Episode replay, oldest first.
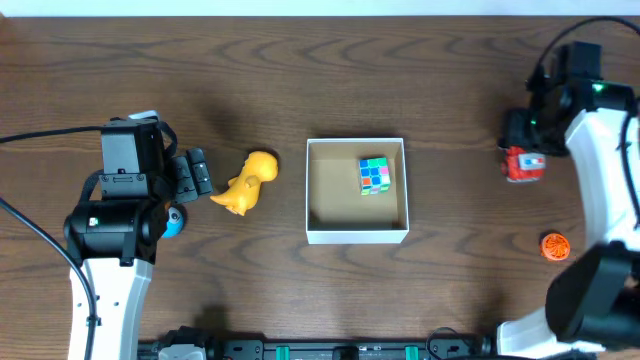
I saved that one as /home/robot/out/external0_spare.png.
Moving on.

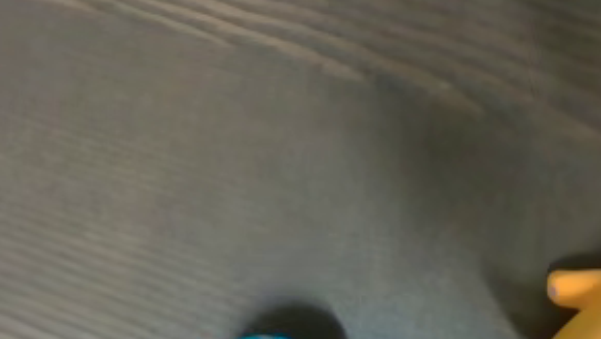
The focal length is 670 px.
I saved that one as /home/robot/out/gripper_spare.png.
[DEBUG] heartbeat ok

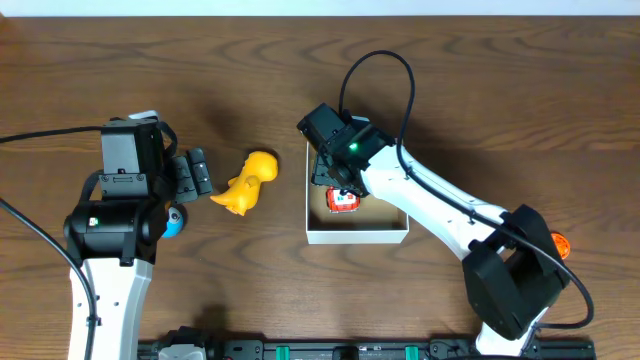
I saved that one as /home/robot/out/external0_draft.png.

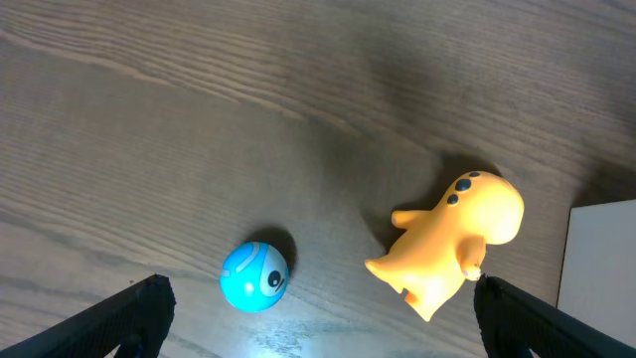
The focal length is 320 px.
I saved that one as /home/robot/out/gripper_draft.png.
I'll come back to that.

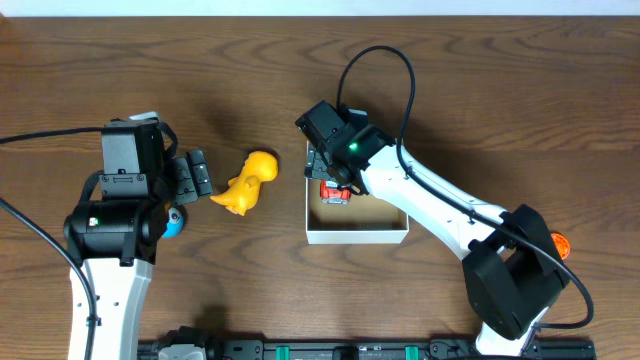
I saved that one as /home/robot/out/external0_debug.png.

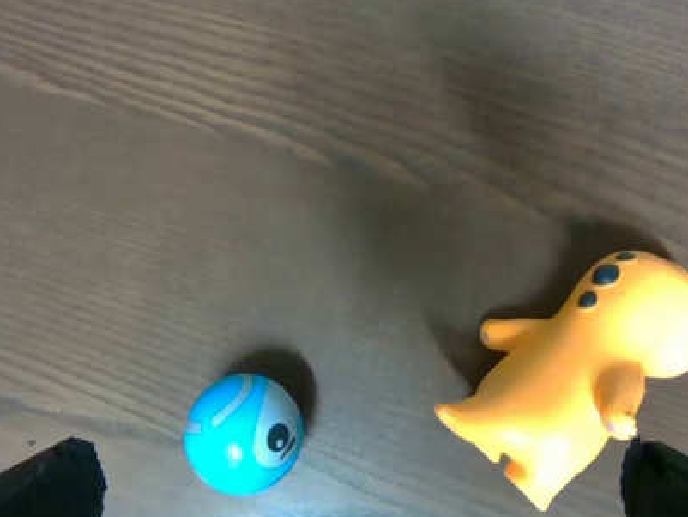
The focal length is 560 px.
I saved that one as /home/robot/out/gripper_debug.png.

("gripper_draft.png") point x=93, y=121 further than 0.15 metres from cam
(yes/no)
Yes

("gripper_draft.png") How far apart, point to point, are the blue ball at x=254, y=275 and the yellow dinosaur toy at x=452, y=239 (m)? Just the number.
0.162

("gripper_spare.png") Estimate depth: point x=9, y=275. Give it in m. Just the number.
0.357

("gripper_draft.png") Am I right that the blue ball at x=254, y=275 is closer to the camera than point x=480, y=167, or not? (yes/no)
Yes

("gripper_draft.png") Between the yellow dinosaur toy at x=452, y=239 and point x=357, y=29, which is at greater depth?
point x=357, y=29

